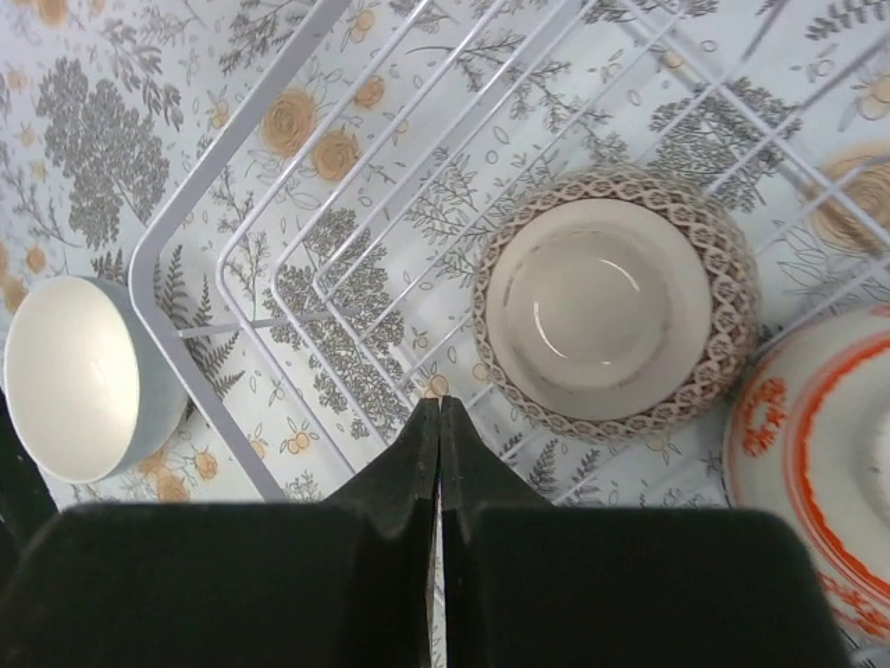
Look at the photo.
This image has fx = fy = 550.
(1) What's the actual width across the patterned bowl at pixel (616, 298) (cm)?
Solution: 9.8 centimeters
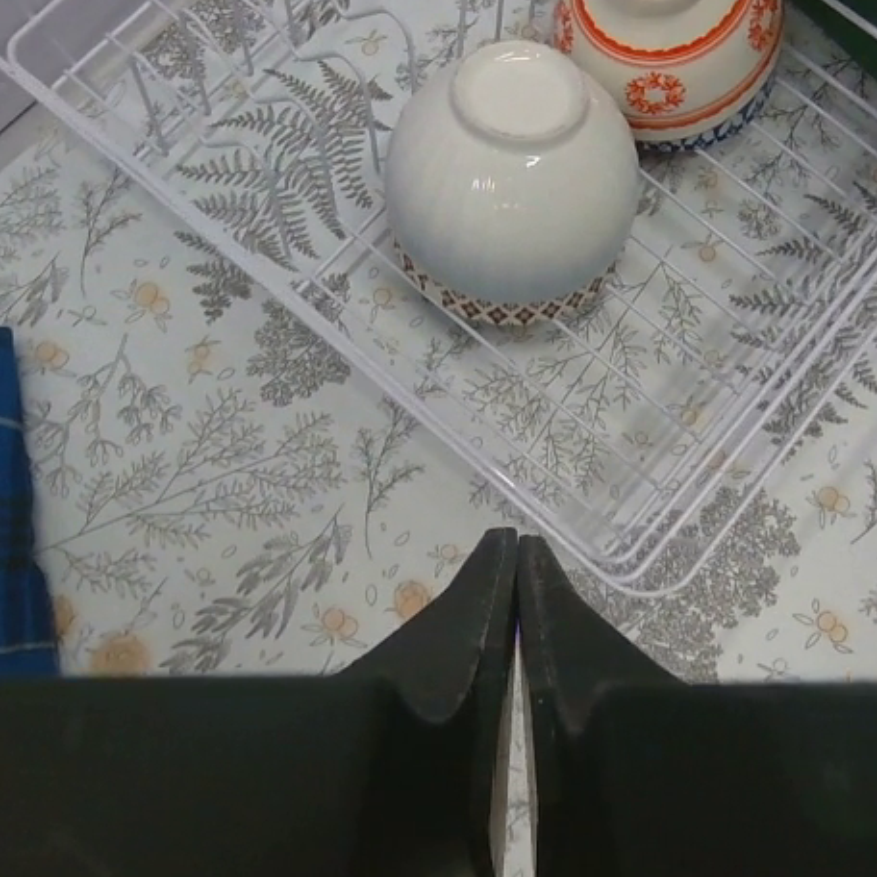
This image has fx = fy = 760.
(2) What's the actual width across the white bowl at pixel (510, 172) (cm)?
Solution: 11.0 centimeters
